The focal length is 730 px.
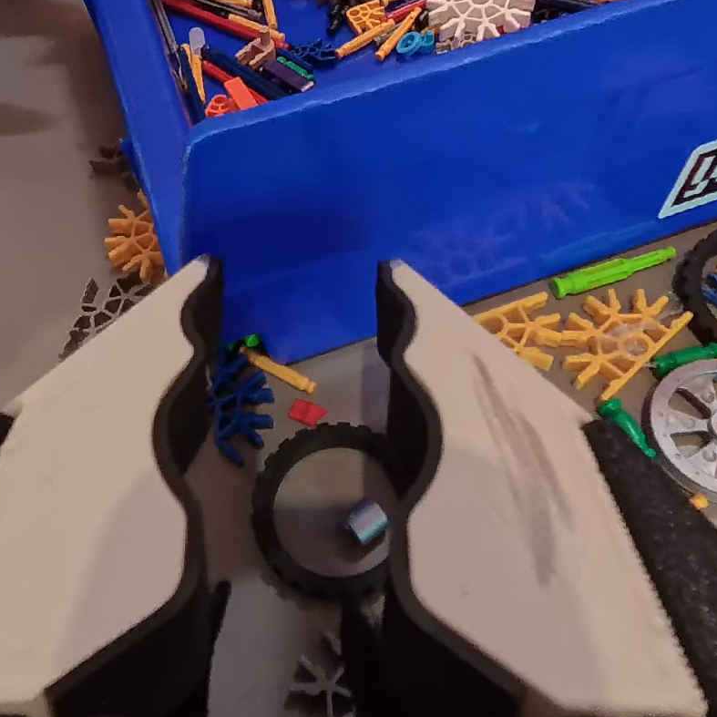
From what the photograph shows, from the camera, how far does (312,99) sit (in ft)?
0.41

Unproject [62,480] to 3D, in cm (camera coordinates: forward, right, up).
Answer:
(8.2, -3.4, -1.4)

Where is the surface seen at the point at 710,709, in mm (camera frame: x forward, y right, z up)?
(66, 30, -30)

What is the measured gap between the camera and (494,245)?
0.620ft

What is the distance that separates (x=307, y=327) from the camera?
0.631ft

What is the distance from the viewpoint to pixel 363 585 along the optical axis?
0.580ft

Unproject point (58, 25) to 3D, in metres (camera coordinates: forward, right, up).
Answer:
(0.295, -0.126, 0.140)

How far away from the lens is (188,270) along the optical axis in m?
0.12

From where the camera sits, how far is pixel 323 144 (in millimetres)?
132

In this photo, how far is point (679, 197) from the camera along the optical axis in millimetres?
203

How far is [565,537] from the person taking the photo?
0.264 feet

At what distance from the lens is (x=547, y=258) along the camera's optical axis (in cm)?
20.6
